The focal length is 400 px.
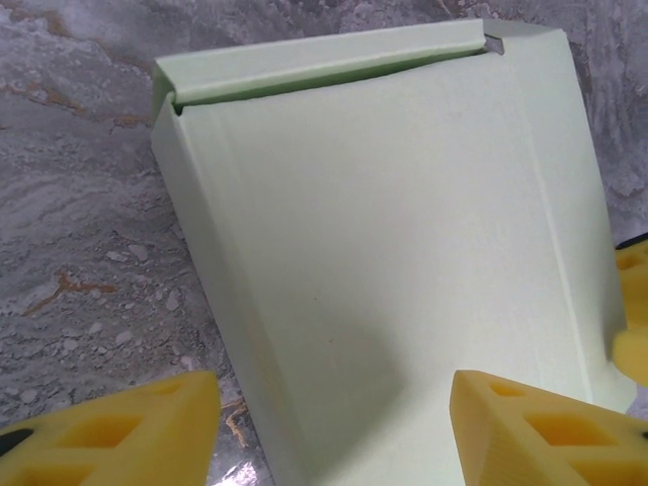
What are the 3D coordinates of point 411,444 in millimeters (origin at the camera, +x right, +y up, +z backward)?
(21, -52, -103)

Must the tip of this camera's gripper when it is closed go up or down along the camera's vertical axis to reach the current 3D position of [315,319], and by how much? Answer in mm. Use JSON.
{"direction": "up", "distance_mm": 18}

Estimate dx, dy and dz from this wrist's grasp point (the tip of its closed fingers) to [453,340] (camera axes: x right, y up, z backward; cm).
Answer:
(3.3, 0.8, -1.7)

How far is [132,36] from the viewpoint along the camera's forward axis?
0.369 feet

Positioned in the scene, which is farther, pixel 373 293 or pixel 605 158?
pixel 605 158

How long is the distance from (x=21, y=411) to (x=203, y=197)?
0.075 m

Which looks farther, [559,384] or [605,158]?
[605,158]

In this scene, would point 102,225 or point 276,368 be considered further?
point 102,225

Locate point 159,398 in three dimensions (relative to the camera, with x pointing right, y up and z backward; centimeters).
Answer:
(-3.2, -2.9, -7.5)

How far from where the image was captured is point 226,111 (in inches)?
3.25

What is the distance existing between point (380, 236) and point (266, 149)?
35 mm

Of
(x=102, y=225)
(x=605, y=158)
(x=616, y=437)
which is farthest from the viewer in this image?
(x=605, y=158)

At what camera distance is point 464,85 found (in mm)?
114

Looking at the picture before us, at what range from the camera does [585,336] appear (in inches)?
5.56

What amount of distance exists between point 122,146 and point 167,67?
0.042 metres

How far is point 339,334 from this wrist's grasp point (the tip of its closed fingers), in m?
0.014

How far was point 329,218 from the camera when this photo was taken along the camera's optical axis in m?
0.093

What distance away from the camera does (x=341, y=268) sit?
3.70 inches

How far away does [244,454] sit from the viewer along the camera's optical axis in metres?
0.125

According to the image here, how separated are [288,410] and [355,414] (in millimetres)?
17

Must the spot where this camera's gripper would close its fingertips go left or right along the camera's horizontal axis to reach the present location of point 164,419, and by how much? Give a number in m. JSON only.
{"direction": "left", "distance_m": 0.029}

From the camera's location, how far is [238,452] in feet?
0.408

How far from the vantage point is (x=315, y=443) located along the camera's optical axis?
0.295 feet

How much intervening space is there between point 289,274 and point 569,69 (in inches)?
5.10

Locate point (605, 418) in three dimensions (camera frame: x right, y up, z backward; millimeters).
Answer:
(47, -29, -66)

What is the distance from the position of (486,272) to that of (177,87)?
3.72 inches

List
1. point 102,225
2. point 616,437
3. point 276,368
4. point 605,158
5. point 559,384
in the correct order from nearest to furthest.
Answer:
1. point 616,437
2. point 276,368
3. point 102,225
4. point 559,384
5. point 605,158
